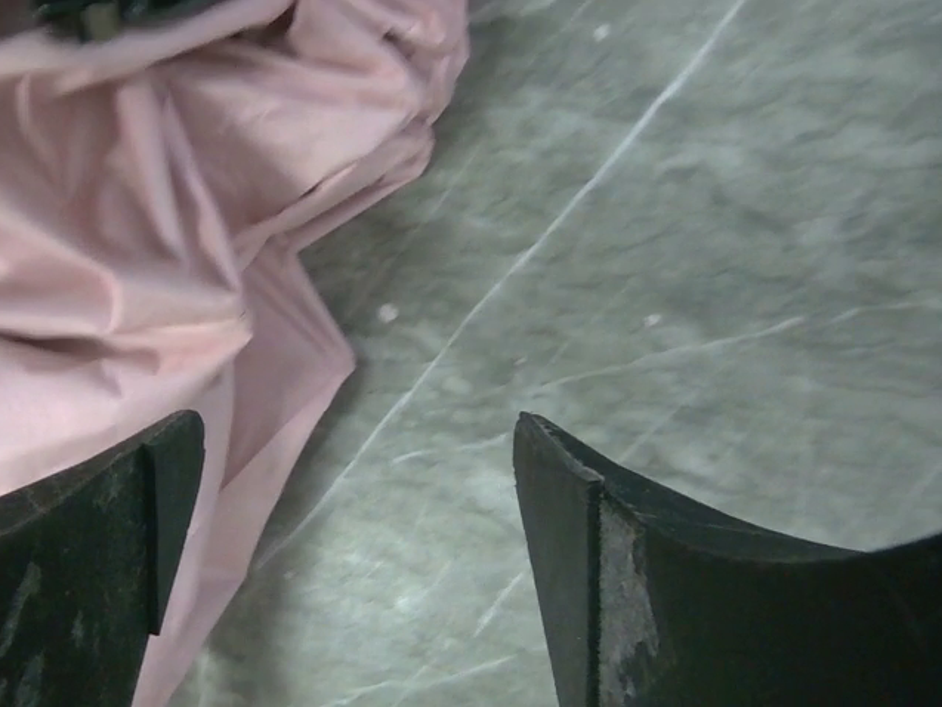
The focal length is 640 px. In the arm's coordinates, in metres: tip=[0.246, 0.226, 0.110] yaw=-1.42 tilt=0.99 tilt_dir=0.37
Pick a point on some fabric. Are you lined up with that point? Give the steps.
Fabric: at (154, 156)
Where the gripper would land if lowered vertically: (453, 419)
Gap right in the picture ≈ -0.074 m
Gap up in the picture ≈ 0.082 m
Picture right, in the arm's axes = (cos(yaw), sin(yaw)) = (cos(-1.42), sin(-1.42)) = (0.150, -0.989)
Picture up, in the arm's axes = (-sin(yaw), cos(yaw)) = (0.989, 0.150)
Move = gap right × picture right + gap up × picture up = -0.074 × (0.150, -0.989) + 0.082 × (0.989, 0.150) = (0.070, 0.085) m
New position = tip + move = (0.246, 0.226) + (0.070, 0.085) = (0.316, 0.311) m
Length of the move = √(0.070² + 0.085²) = 0.110 m
Lined up (within 0.02 m)? 0.110 ≥ 0.02, so no
